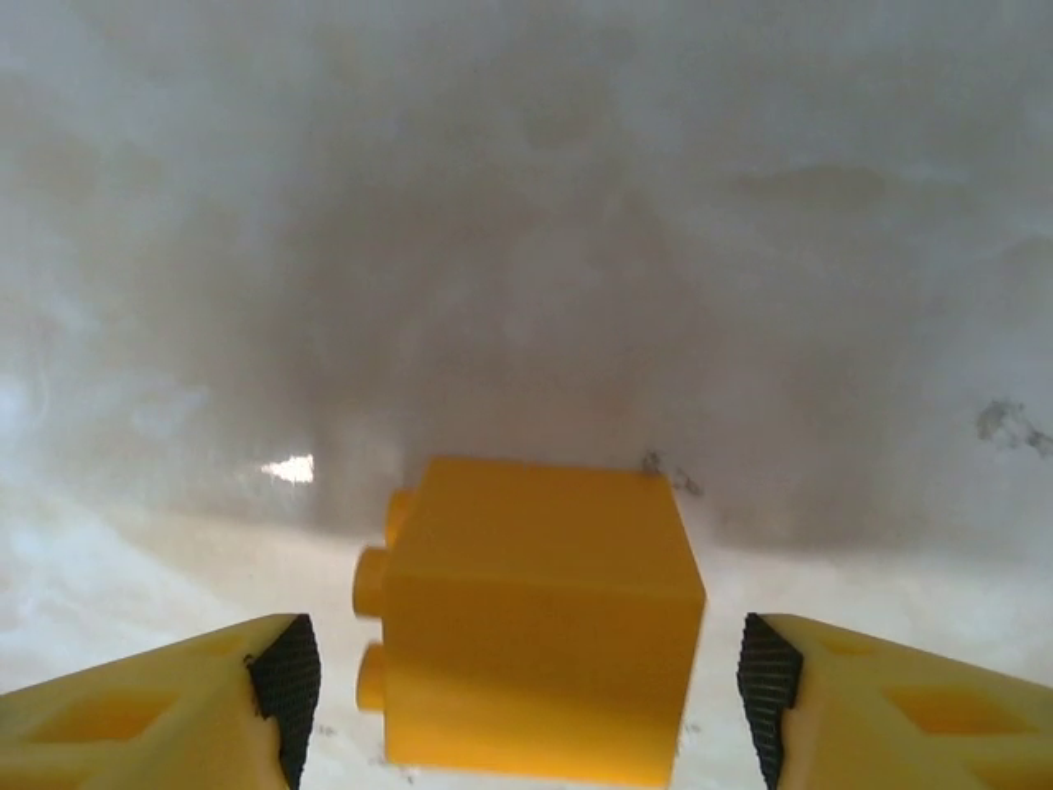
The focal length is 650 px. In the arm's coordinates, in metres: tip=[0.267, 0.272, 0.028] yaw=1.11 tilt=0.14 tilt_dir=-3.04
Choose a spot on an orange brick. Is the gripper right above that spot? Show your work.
Orange brick: at (535, 618)
Going straight down, the gripper lands at: (531, 646)
Error right in the image ≈ 0.002 m
Error up in the image ≈ 0.014 m
Image right, in the arm's axes = (cos(yaw), sin(yaw)) = (cos(1.11), sin(1.11)) = (0.445, 0.896)
Image up, in the arm's axes = (-sin(yaw), cos(yaw)) = (-0.896, 0.445)
Move = error right · image right + error up · image up = 0.002 · (0.445, 0.896) + 0.014 · (-0.896, 0.445) = (-0.012, 0.008) m
New position = tip + move = (0.267, 0.272) + (-0.012, 0.008) = (0.255, 0.280) m
Length of the move = √((-0.012)² + 0.008²) = 0.014 m
Lined up (within 0.02 m)? 0.014 < 0.02, so yes
